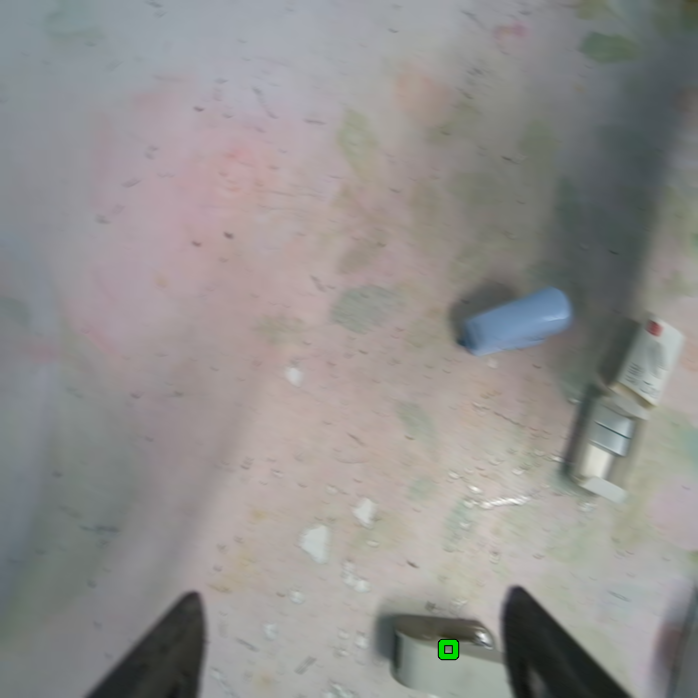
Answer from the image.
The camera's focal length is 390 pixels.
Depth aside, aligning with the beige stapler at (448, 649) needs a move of 59 mm to the right and 142 mm down.
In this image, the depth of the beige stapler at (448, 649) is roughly 225 mm.
